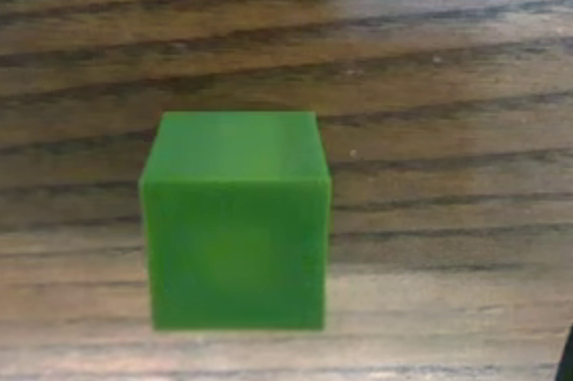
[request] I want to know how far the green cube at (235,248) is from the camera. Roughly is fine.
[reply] 0.09 m
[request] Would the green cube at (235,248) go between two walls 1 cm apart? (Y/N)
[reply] N
